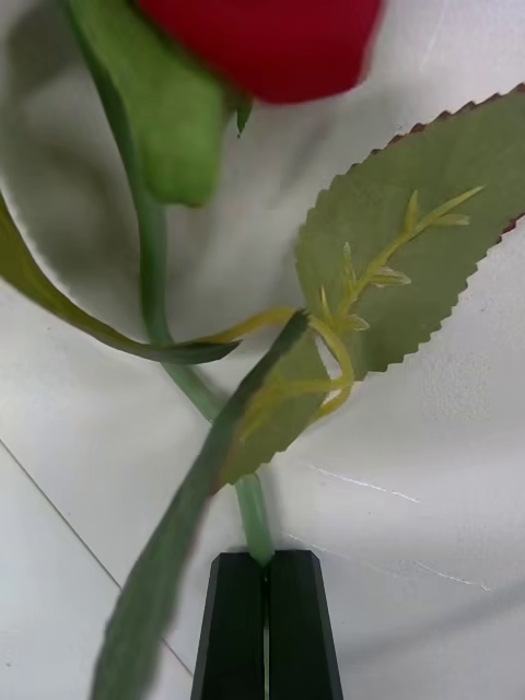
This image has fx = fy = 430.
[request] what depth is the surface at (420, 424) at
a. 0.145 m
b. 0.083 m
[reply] b
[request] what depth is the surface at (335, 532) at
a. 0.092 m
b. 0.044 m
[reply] a
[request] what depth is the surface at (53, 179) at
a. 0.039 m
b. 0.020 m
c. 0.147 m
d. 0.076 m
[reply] d
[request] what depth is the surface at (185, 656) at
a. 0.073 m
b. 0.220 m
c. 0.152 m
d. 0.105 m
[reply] d
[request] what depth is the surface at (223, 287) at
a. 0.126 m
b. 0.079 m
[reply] b
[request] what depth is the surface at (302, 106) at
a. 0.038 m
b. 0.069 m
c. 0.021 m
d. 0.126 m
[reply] b
